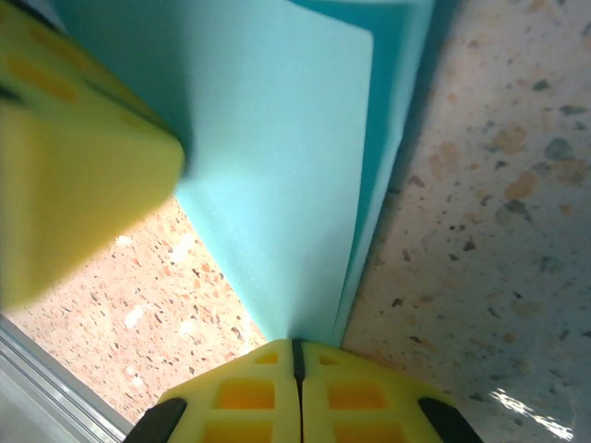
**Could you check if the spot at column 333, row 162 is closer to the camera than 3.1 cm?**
Nope.

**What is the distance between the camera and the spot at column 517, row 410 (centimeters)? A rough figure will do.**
7 cm.

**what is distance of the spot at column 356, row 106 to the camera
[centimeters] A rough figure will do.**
6 cm.

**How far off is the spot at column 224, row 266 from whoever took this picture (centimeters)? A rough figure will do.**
9 cm.

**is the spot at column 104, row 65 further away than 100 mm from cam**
Nope.

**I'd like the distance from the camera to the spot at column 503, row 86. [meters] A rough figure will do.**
0.05 m.

